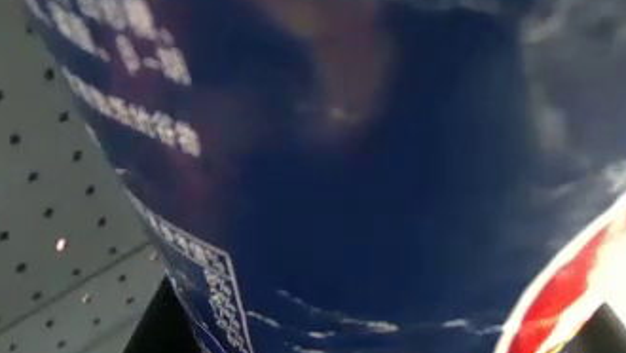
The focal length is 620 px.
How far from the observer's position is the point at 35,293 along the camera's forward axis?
339 millimetres

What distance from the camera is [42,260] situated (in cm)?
33.2

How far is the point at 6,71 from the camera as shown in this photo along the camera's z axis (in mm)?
269

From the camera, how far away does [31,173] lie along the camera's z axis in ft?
1.003

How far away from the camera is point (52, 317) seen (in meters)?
0.355

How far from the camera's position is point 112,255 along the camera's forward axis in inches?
14.43

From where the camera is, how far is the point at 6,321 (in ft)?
1.098

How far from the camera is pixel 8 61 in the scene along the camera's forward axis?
267 millimetres

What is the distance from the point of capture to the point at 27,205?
0.309 metres
